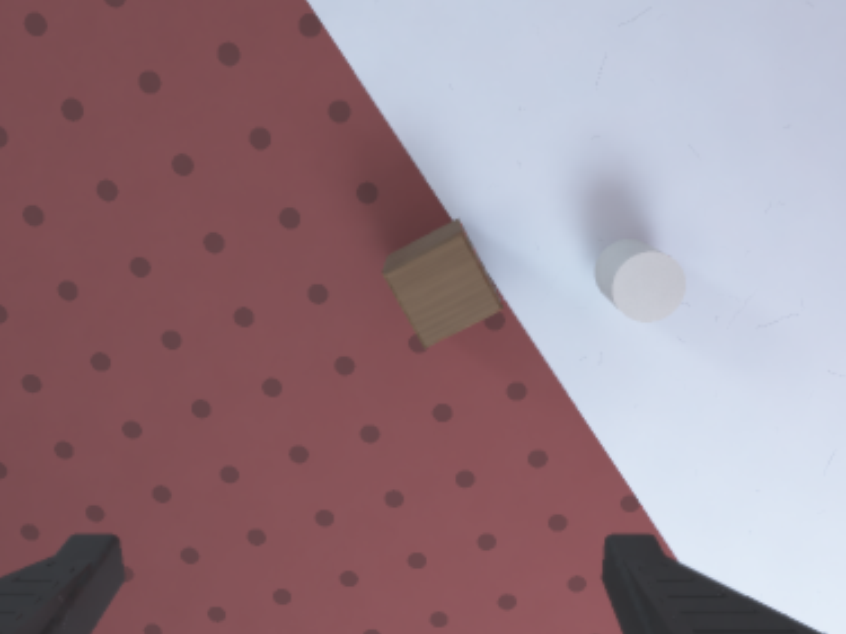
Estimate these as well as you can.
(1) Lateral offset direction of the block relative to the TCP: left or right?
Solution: Right.
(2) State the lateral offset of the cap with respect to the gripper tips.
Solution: Right: 10 cm.
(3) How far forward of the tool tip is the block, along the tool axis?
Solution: 15 cm.
